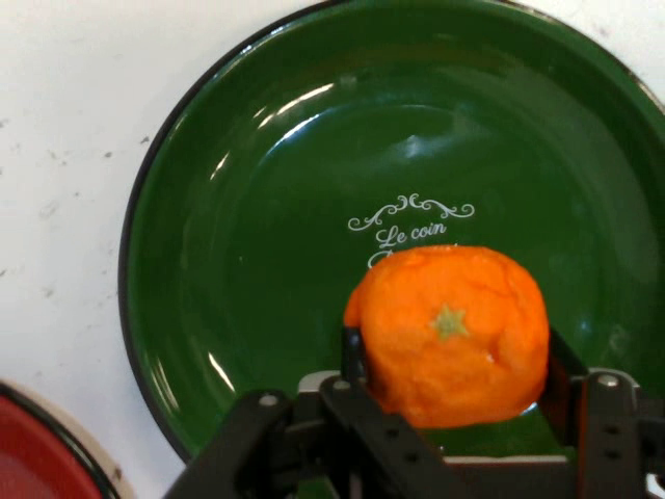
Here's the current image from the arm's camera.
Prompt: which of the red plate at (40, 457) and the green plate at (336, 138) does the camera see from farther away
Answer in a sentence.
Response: Comparing the red plate at (40, 457) with the green plate at (336, 138), the object at greater depth is the green plate.

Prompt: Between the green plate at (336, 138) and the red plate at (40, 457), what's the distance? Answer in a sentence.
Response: In the real scene, the green plate at (336, 138) and the red plate at (40, 457) are separated by 0.172 m, point to point.

